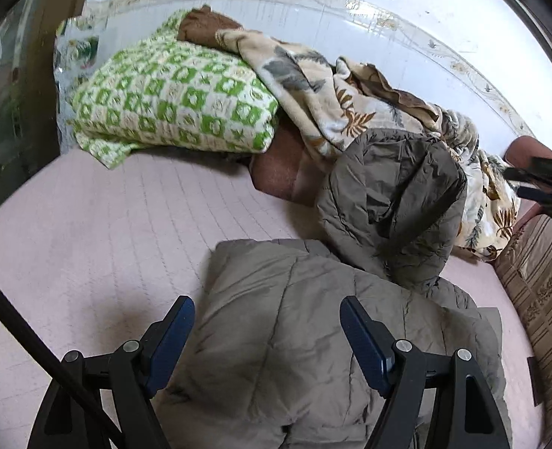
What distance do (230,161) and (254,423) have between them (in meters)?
0.490

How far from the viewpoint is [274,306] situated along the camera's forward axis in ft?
0.610

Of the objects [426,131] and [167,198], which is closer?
[167,198]

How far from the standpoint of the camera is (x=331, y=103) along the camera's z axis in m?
0.395

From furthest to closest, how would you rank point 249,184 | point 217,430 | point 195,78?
point 249,184 → point 195,78 → point 217,430

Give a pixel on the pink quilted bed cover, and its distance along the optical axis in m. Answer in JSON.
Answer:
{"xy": [102, 220], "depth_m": 0.282}

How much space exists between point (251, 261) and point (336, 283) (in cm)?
8.7

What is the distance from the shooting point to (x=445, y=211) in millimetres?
315

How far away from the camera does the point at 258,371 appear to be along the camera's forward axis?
14.2cm

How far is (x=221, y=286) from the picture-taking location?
0.195m

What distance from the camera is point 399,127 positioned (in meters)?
0.446

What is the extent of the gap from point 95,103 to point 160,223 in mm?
340

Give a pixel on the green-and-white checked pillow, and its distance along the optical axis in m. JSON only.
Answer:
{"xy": [173, 100], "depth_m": 0.331}

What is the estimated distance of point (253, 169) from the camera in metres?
0.507

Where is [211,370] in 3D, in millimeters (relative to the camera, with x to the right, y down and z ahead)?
(-47, 107, 139)

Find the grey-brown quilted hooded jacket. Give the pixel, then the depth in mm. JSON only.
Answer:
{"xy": [307, 343], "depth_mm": 163}

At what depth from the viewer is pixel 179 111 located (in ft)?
1.114

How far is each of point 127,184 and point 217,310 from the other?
0.325 m

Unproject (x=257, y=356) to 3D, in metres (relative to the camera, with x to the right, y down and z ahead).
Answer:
(-0.013, 0.098, 0.150)

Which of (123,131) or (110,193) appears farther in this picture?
(123,131)
